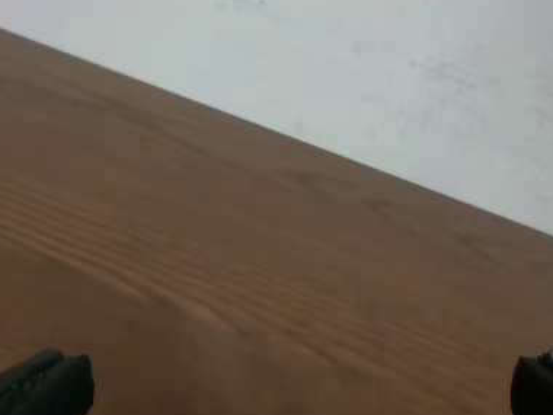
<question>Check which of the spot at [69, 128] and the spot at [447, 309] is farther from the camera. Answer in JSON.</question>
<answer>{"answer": "spot at [69, 128]"}</answer>
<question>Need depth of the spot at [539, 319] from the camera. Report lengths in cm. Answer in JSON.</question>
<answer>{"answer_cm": 43.6}</answer>
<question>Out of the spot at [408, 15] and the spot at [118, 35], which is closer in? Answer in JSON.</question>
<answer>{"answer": "spot at [408, 15]"}</answer>
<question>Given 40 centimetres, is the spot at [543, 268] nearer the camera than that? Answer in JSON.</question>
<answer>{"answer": false}</answer>
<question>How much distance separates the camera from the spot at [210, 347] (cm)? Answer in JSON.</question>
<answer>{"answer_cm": 30.6}</answer>
